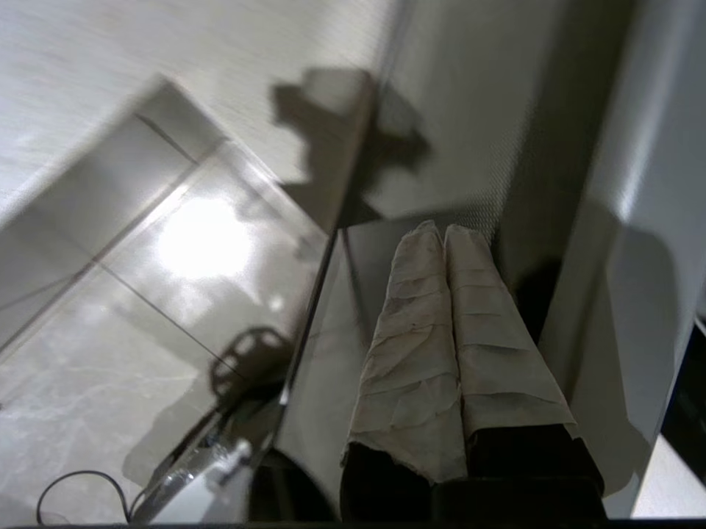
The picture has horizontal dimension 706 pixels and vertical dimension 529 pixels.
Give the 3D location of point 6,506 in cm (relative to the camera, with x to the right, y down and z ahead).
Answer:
(-78.5, 55.4, 114.9)

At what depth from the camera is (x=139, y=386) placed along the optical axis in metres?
1.167

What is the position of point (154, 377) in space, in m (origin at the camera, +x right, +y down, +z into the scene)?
(-0.467, 0.268, 1.169)

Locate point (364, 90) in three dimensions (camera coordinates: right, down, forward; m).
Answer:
(0.010, -0.132, 0.362)

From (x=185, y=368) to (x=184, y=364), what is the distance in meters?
0.011

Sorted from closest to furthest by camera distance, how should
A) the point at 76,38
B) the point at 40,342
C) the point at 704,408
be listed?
the point at 76,38 < the point at 704,408 < the point at 40,342

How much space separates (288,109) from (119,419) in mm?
1073

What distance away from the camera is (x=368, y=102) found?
0.364m

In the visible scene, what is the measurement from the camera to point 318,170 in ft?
1.197

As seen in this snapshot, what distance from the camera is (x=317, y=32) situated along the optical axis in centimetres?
35.0

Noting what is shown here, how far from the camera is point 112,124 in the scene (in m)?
0.337

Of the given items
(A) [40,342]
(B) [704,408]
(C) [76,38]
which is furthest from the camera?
(A) [40,342]

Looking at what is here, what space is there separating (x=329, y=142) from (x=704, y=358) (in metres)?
0.453

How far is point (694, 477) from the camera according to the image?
1.646ft

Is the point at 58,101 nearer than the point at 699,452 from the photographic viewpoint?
Yes

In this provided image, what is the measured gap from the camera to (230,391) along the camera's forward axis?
3.883 feet

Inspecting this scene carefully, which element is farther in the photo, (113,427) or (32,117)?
(113,427)

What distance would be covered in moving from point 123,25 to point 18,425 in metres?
1.137

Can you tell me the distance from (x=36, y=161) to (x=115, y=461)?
106.9 cm

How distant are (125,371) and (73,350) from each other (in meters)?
0.121

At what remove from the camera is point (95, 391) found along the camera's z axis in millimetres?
1157

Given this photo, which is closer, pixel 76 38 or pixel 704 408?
pixel 76 38

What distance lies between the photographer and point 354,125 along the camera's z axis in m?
0.364
